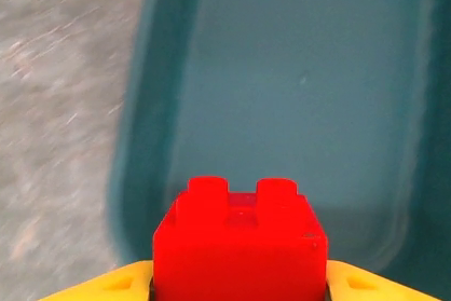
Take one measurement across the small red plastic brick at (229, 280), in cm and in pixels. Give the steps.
True span: about 3.0 cm
Edges: (155, 280), (325, 282)
Apparent span = sqrt((325 - 155)^2 + (282 - 280)^2) = 170 px
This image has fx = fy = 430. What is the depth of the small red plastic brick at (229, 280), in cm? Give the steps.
Distance from the camera = focal length * true span / apparent span = 430 * 3.0 / 170 = 7.6 cm
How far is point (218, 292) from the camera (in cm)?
7.6
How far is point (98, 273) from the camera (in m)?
0.233
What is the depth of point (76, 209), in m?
0.236
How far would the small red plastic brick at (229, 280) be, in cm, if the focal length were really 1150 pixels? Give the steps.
Distance from the camera = focal length * true span / apparent span = 1150 * 3.0 / 170 = 20.3 cm
